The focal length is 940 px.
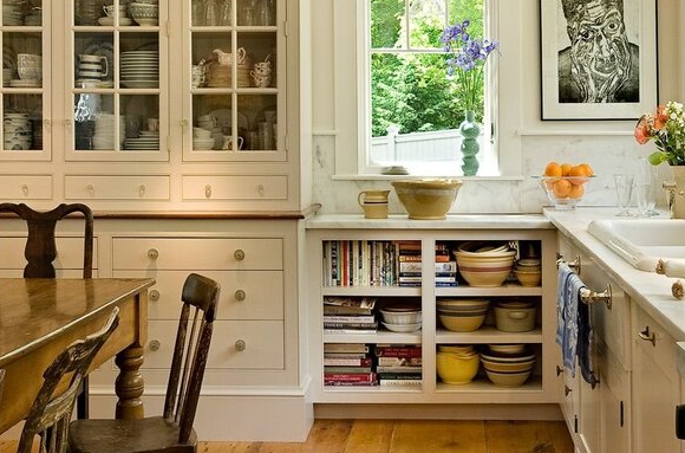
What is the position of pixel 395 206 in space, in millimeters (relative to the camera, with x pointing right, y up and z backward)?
(268, 103, -4787)

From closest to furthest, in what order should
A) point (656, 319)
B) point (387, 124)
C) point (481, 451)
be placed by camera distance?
point (656, 319), point (481, 451), point (387, 124)

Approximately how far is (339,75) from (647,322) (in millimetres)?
2727

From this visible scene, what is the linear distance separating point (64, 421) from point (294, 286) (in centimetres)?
212

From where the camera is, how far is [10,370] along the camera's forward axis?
2250 millimetres

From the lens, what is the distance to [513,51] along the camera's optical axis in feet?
15.3

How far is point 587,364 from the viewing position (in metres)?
3.04

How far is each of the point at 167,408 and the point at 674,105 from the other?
2.44 meters

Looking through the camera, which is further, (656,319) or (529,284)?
(529,284)

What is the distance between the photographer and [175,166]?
437 cm

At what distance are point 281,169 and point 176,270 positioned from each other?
656 millimetres

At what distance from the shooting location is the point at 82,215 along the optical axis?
4.38 m

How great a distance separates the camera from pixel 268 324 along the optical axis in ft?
14.1

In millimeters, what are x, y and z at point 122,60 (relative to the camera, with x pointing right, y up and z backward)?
(-1026, 773, -4399)

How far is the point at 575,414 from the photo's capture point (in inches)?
144

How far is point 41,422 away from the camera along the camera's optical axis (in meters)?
1.97

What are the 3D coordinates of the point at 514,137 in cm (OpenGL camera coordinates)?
(87, 45, -469)

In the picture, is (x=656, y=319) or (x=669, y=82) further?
(x=669, y=82)

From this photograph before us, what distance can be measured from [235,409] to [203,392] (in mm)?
164

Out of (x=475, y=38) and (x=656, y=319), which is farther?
(x=475, y=38)

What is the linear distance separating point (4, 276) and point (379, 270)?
1723 mm

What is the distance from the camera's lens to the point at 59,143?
443 cm

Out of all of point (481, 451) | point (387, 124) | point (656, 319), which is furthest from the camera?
point (387, 124)
